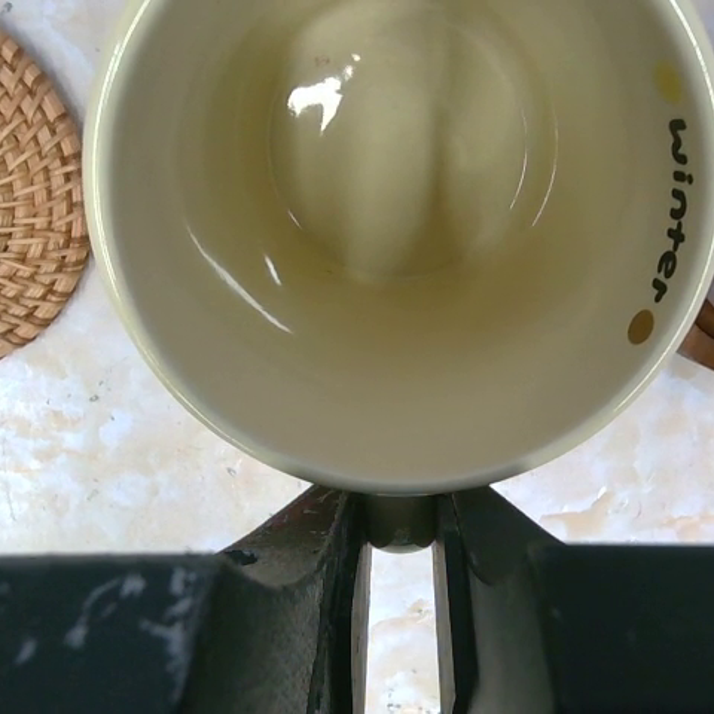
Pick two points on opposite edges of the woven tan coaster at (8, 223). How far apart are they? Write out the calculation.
Real size ≈ 8.2 cm
Edge pixels: (17, 45), (17, 347)
Size in pixels = 347 - 45 = 302 px
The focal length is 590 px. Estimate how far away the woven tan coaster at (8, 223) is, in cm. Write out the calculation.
Distance from the camera = focal length × real size / size in pixels = 590 × 8.2 / 302 = 16.0 cm
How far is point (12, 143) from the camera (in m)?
0.156
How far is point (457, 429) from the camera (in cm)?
9.8
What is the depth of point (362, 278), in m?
0.145
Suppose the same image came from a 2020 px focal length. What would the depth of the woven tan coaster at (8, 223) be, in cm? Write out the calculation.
Distance from the camera = focal length × real size / size in pixels = 2020 × 8.2 / 302 = 54.8 cm
